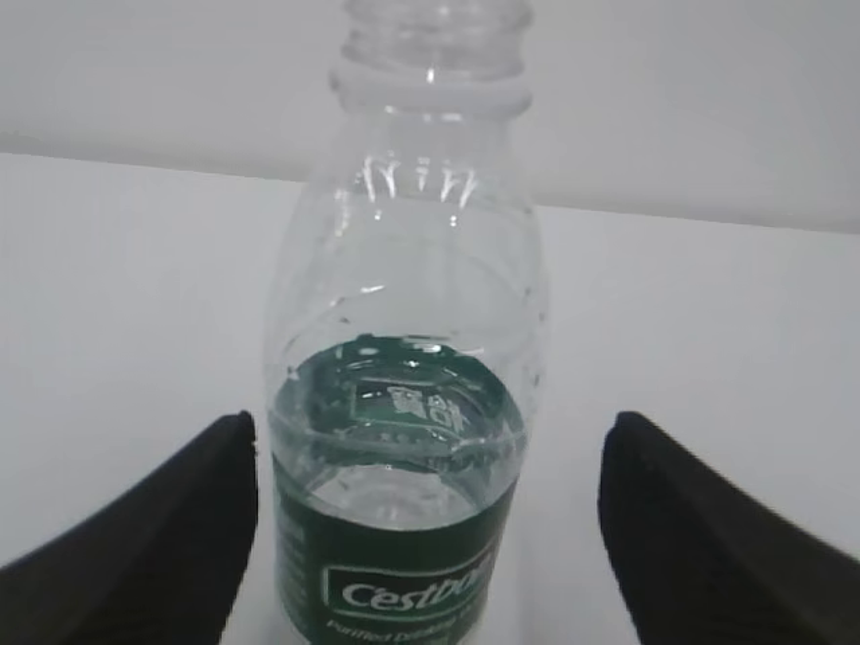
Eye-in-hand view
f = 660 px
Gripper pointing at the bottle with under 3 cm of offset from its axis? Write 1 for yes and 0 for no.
0
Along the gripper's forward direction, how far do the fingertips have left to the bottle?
18.4 cm
